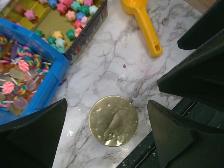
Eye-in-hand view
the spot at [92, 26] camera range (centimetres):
30.1
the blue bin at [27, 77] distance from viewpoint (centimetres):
27.1
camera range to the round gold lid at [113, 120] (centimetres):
22.4
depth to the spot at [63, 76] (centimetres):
30.7
